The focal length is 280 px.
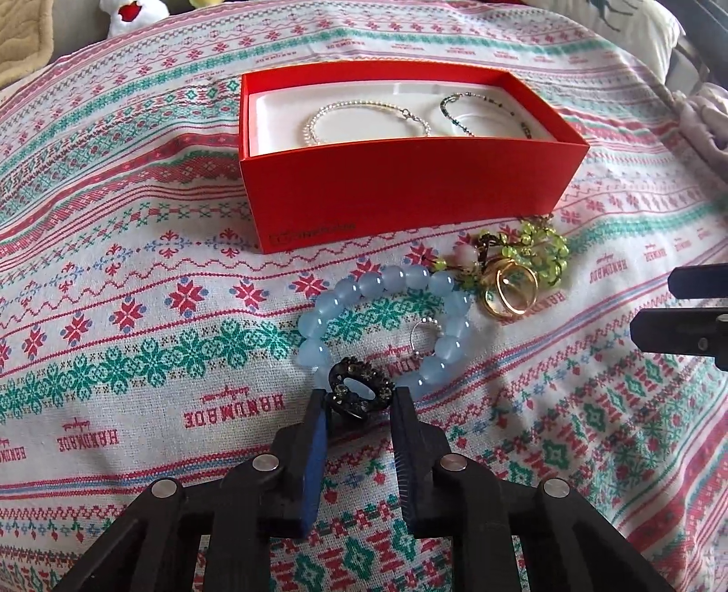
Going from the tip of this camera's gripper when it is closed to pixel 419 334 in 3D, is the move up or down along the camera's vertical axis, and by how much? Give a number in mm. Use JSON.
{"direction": "up", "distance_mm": 23}

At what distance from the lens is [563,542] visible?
4.5 centimetres

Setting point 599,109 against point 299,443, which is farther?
point 599,109

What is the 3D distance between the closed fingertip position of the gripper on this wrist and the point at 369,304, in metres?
0.039

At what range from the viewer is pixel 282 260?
15.8 cm

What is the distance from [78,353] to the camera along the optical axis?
104 mm

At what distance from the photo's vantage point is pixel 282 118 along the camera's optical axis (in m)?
0.156

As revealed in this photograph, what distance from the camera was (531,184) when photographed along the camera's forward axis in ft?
0.520

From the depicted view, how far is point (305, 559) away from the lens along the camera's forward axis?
0.293ft

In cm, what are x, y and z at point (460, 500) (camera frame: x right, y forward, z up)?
(2.2, 6.4, -4.4)

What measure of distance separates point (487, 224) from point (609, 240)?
0.290 feet

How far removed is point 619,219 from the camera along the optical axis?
0.598ft

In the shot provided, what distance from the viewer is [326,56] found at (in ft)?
0.806

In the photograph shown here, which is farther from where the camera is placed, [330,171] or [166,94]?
[166,94]

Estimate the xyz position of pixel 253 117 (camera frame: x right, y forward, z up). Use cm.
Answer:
(-5.7, 14.6, 9.7)

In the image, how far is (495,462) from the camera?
11.5 centimetres

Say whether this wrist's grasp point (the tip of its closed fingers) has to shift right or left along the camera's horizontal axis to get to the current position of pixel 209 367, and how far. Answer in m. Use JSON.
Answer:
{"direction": "left", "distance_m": 0.060}

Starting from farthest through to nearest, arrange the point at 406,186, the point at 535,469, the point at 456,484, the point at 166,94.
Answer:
1. the point at 166,94
2. the point at 406,186
3. the point at 535,469
4. the point at 456,484

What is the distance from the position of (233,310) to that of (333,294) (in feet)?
0.142

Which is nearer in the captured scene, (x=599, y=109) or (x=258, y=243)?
(x=258, y=243)

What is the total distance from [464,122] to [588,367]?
0.502 feet

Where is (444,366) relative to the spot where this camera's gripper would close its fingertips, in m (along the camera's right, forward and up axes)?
(0.033, 0.002, 0.010)

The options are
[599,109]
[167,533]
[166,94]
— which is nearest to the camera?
[167,533]

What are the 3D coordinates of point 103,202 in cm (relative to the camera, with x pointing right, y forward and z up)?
(-15.3, 14.4, 6.1)

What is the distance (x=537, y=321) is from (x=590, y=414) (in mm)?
53

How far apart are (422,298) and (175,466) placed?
12.6 centimetres

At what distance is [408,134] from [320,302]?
99 millimetres
